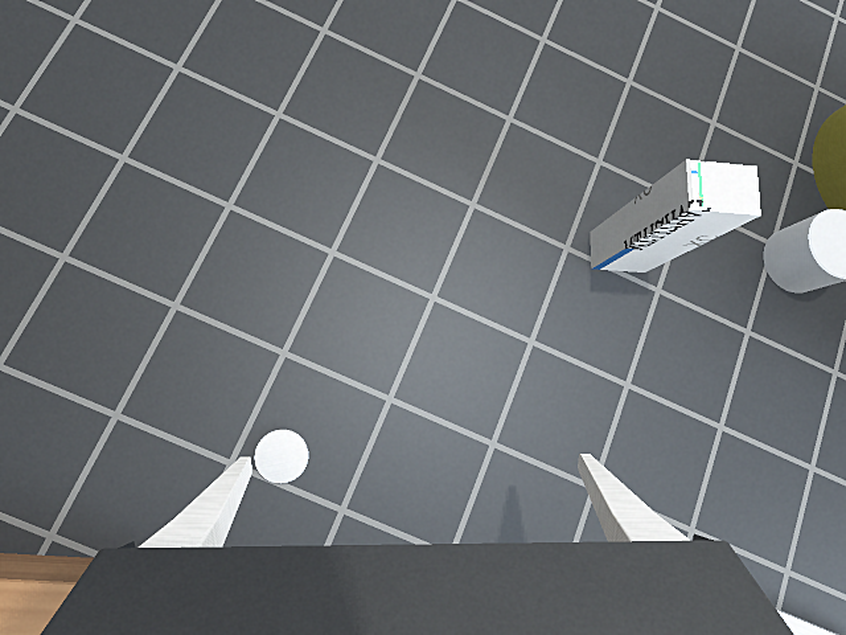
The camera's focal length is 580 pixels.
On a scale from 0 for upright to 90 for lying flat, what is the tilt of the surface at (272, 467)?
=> 90°
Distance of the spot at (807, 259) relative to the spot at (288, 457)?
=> 21 centimetres
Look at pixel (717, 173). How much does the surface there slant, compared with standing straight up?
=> 90°
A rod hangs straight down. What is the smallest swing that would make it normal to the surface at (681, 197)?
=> 90°
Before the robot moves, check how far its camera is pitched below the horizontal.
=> 76°
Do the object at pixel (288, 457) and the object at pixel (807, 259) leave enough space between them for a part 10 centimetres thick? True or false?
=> true
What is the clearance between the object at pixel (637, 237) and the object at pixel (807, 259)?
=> 5 centimetres
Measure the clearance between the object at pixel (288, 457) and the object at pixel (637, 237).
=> 13 centimetres
